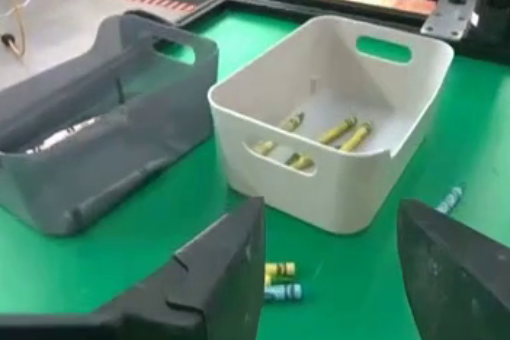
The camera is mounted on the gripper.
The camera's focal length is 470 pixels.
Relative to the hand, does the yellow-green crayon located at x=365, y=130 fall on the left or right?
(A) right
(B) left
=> A
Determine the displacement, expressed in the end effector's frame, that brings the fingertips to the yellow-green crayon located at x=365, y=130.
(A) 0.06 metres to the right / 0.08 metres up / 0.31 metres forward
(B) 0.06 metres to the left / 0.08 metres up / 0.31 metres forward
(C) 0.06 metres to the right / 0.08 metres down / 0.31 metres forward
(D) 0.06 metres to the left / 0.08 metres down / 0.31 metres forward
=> C
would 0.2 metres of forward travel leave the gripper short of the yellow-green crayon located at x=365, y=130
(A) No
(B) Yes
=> B
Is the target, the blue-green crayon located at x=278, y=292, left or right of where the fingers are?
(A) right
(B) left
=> B
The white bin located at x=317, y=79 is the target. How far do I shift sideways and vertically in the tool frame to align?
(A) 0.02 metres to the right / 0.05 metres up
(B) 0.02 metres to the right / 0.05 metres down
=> B
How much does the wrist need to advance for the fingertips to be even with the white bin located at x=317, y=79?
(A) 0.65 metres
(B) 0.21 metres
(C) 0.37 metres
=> C
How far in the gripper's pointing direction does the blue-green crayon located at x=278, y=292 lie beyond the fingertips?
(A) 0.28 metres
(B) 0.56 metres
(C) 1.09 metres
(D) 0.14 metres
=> D
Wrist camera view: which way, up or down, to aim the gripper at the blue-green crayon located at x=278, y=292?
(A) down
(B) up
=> A
